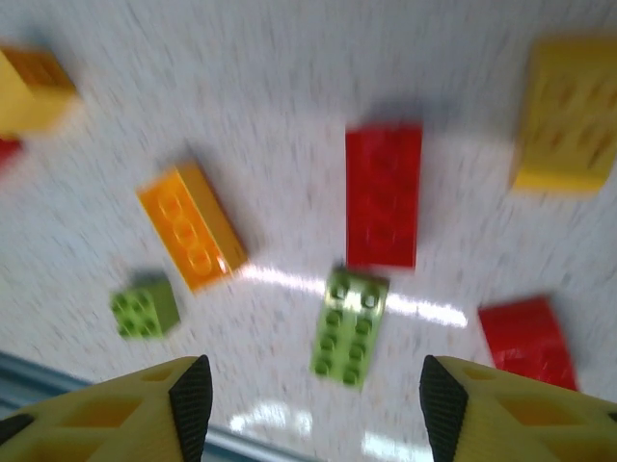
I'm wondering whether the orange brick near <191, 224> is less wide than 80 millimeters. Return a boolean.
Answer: true
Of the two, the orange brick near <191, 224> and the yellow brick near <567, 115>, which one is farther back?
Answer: orange brick
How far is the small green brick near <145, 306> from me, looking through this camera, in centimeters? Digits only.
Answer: 22.4
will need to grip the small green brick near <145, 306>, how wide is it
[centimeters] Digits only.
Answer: 3.6
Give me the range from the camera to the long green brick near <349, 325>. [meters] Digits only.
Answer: 0.199
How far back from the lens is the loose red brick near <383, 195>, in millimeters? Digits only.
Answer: 165
